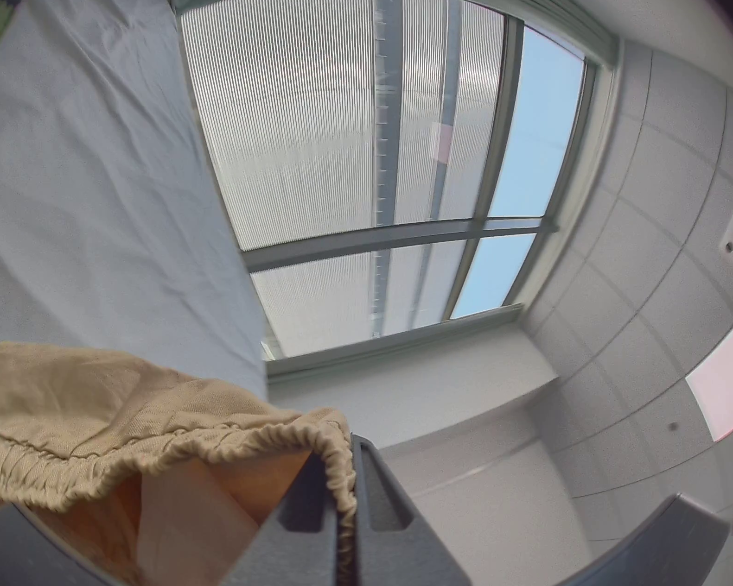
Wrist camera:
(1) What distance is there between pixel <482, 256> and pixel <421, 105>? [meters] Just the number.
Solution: 1.32
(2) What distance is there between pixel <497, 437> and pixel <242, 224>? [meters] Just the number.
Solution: 3.11
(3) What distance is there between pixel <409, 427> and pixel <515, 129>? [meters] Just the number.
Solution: 2.30
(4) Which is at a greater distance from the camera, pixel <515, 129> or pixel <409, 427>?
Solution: pixel <409, 427>
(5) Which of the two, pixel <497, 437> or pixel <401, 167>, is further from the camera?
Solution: pixel <497, 437>
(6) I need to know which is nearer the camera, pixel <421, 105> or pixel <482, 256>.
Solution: pixel <421, 105>
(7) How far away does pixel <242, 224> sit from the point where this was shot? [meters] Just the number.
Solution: 1.23
